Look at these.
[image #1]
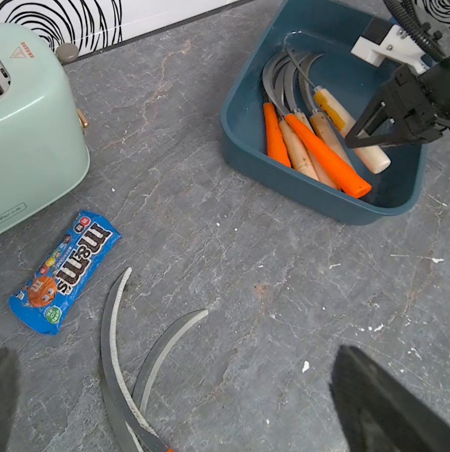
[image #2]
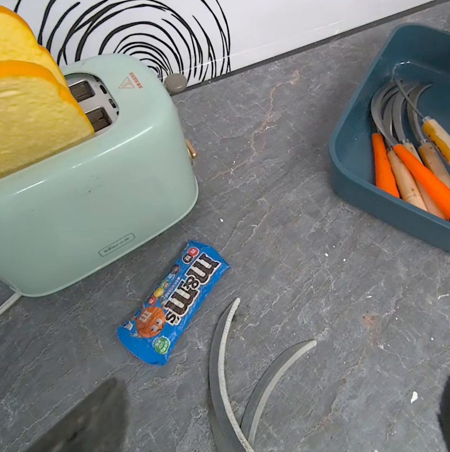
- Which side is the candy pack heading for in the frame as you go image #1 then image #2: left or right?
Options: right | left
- right
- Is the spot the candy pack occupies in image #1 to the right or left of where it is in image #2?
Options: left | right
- left
